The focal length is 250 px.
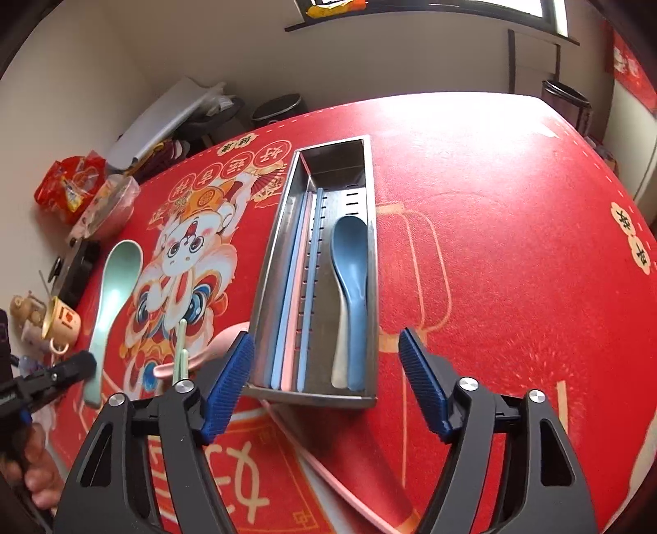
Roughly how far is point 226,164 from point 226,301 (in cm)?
30.6

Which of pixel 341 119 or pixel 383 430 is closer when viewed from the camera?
pixel 383 430

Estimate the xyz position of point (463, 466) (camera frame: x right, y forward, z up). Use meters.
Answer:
(0.033, 0.040, -0.046)

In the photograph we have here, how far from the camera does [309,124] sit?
1.370 ft

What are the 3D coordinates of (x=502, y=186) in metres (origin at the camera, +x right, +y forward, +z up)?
(0.206, 0.227, 0.099)

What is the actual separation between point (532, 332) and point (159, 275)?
1.479ft

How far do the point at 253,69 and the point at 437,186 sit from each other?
44.29 inches

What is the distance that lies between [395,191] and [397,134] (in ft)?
0.427

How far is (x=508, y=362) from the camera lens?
0.147m

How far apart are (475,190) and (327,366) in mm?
238

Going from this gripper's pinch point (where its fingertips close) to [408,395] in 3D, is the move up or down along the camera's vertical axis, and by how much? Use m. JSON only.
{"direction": "down", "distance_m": 0.053}

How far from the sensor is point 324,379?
0.187 meters

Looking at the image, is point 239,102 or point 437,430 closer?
point 437,430

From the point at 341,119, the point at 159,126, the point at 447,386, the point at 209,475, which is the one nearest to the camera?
the point at 209,475

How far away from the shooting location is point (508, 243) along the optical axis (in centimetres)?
19.5

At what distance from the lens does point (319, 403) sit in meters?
0.142

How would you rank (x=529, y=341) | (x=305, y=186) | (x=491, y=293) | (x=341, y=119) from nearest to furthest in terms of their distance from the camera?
(x=529, y=341)
(x=491, y=293)
(x=305, y=186)
(x=341, y=119)

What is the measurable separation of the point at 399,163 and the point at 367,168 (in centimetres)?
8.1

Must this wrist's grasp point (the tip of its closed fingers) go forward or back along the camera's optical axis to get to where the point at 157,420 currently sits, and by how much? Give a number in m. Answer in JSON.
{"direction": "back", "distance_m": 0.071}

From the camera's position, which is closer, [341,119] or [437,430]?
[437,430]

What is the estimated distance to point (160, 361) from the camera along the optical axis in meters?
0.242

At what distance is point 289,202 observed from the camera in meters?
0.258

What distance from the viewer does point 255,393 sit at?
0.511 ft

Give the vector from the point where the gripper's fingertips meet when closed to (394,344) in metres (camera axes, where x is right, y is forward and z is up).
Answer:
(0.053, 0.057, -0.019)

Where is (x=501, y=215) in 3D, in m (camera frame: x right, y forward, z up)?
(0.183, 0.210, 0.059)

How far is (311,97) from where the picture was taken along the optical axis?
38.91 inches

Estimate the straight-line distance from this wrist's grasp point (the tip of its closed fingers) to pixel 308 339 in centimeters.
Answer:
8.2
